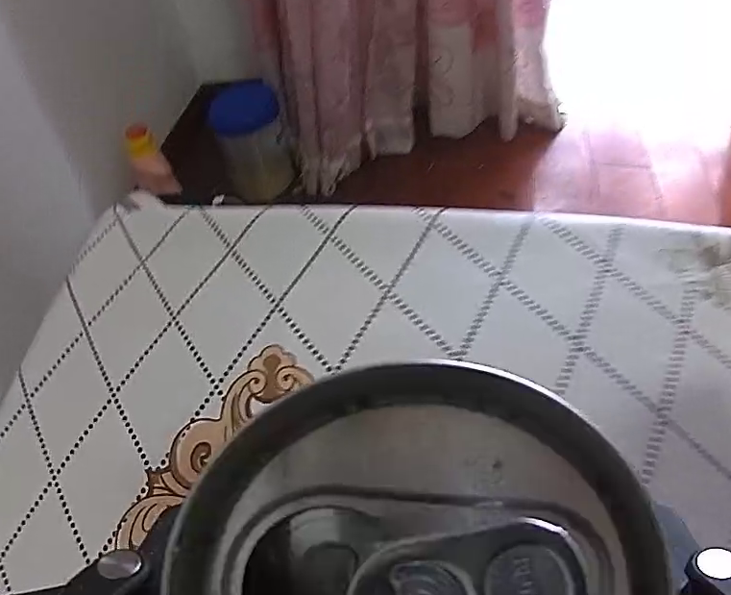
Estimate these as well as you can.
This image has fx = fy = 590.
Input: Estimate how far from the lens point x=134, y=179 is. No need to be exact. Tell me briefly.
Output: I'd say 104 cm.
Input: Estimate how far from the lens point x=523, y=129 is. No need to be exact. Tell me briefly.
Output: I'd say 116 cm.
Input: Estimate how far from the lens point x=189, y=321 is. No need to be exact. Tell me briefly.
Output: I'd say 36 cm.
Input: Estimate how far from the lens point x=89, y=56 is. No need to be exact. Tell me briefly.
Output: I'd say 86 cm.
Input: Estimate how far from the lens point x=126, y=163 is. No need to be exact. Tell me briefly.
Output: I'd say 101 cm.
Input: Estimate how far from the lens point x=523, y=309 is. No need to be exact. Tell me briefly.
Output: I'd say 33 cm.
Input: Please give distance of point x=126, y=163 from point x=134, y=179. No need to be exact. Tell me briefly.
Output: Looks like 4 cm.
